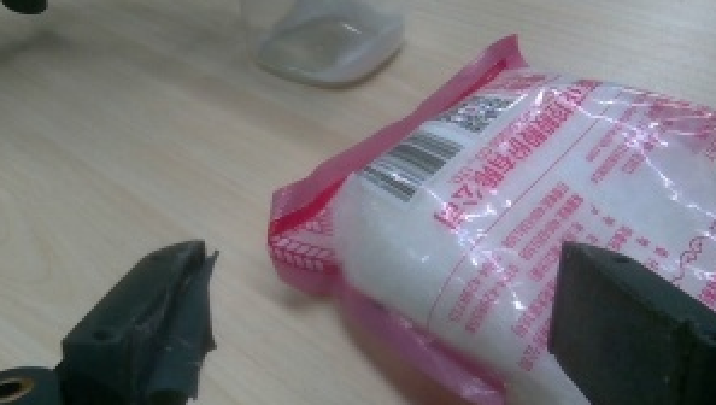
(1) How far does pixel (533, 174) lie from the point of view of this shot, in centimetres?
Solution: 15.5 cm
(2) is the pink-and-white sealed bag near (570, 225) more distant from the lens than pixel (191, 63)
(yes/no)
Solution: no
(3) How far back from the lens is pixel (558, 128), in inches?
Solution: 6.6 in
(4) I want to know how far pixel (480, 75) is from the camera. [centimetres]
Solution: 22.4 cm
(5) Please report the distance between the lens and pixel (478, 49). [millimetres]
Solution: 286 mm
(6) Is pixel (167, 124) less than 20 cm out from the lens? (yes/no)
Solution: no
